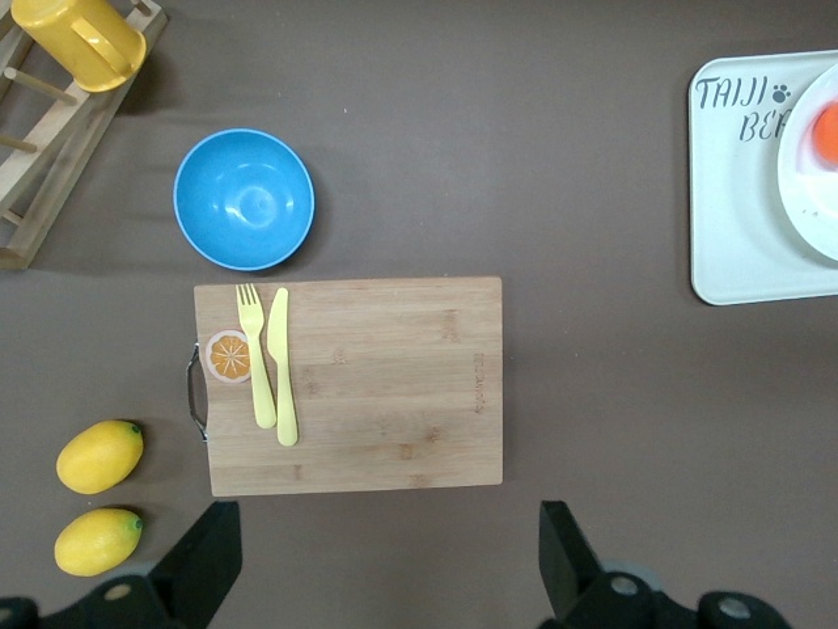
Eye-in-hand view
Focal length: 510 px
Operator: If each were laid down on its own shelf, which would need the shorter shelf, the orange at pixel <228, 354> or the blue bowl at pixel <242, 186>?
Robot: the orange
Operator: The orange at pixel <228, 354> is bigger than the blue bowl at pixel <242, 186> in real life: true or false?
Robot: false
